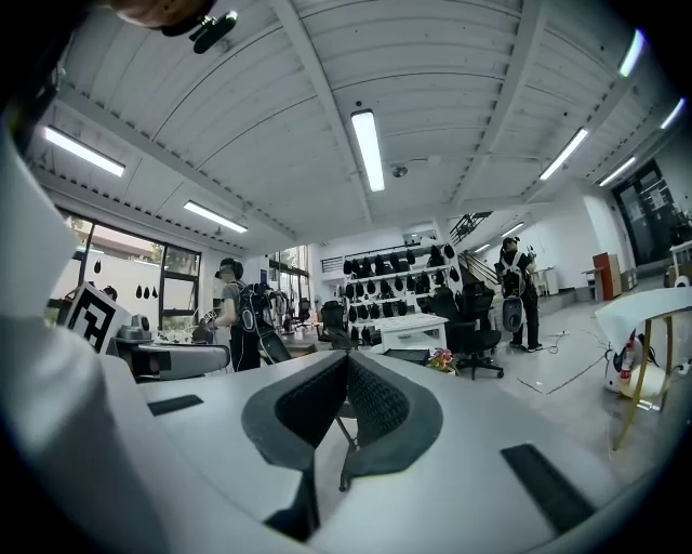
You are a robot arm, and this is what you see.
Taking depth into account, pixel (269, 261) and pixel (425, 130) are 5.32 m apart.
The estimated depth of pixel (443, 227) from the camera is 3.18 m.
The 3D distance between pixel (440, 339) and pixel (416, 291) comes to 1.54 m.
Between pixel (443, 227) and pixel (313, 347), the distance is 3.92 m.
The picture puts pixel (269, 261) at a depth of 5.24 m.
Given pixel (313, 347) and pixel (425, 130), the farther one from the lens is pixel (313, 347).
